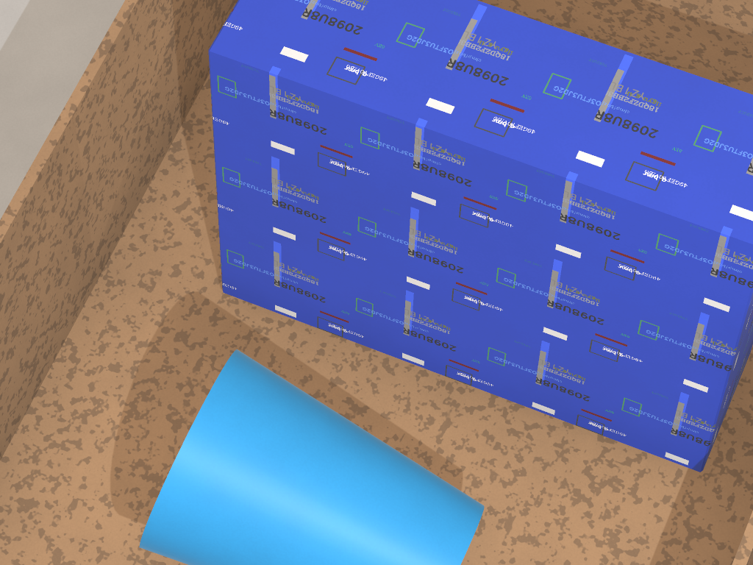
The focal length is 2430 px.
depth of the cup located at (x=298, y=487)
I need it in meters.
From where the picture was taken, the cup located at (x=298, y=487) is about 0.877m away.
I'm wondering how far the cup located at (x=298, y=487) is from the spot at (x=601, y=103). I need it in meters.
A string stretched from the spot at (x=601, y=103) to the cup located at (x=298, y=487) would measure 0.176m.
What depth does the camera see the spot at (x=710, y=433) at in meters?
In this image, the depth of the spot at (x=710, y=433) is roughly 0.944m.
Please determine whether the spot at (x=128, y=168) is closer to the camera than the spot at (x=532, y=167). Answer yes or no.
no
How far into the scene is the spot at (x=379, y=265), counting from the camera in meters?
The camera's distance to the spot at (x=379, y=265) comes out to 0.946m.
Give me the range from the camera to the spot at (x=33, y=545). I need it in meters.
Relative to the camera, the spot at (x=33, y=545) sits at a depth of 0.968m.
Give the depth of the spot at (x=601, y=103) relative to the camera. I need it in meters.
Measured from the camera, the spot at (x=601, y=103) is 0.868m away.
